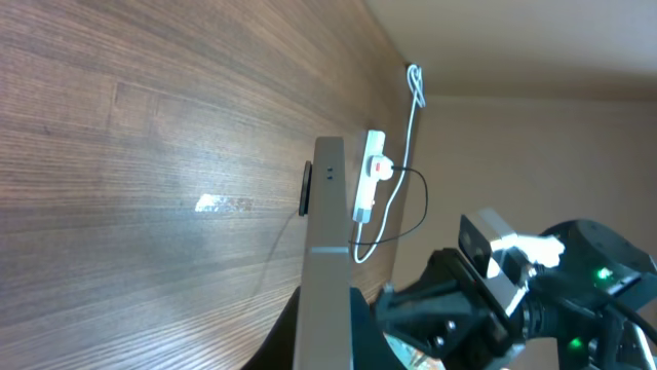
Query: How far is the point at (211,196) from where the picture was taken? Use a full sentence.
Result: The point at (211,196) is at a depth of 14.5 inches.
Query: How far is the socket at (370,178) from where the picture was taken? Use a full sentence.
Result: The socket at (370,178) is at a depth of 28.5 inches.
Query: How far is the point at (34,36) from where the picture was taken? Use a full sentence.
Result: The point at (34,36) is at a depth of 8.5 inches.
